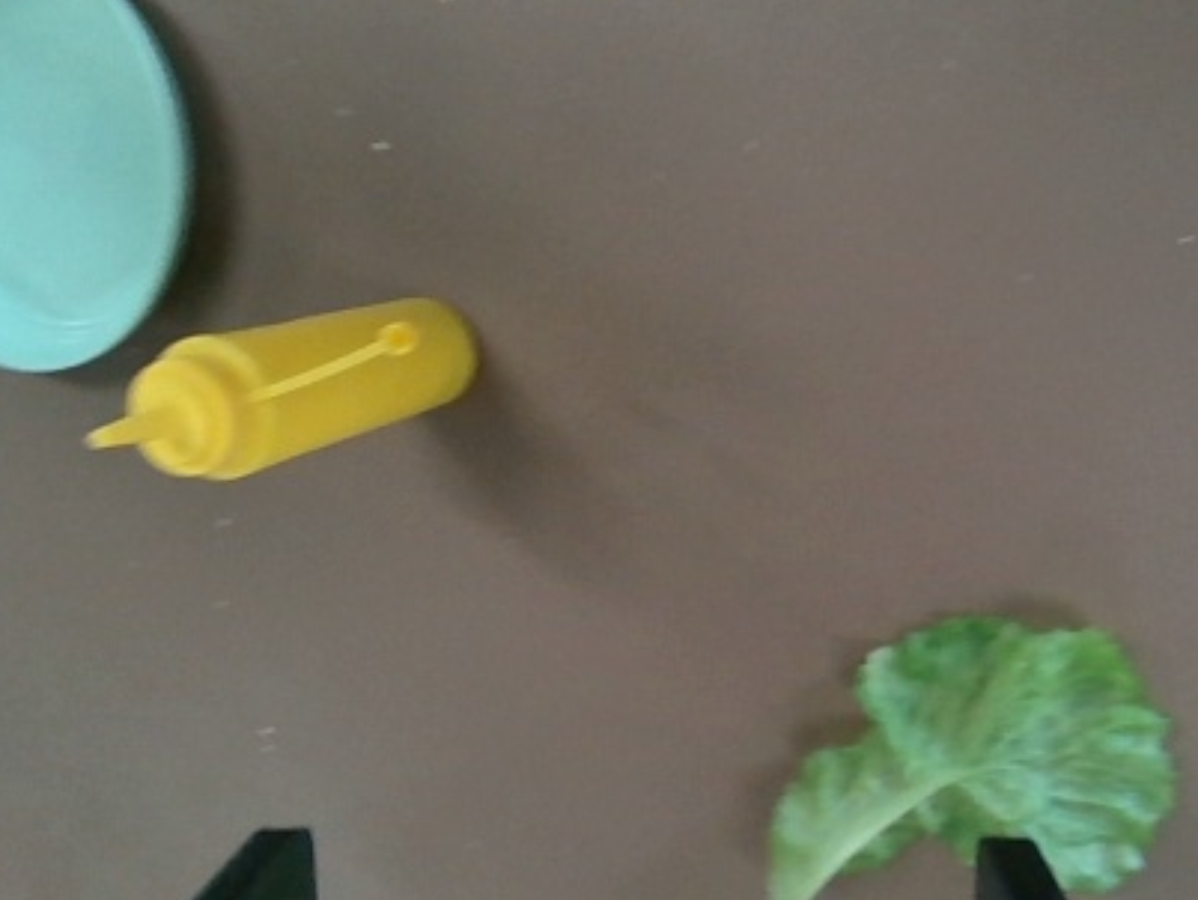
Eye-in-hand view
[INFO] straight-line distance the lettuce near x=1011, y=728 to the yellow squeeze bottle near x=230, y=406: 0.296 meters
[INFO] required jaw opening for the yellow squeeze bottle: 0.046 meters
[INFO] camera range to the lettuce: 0.431 meters
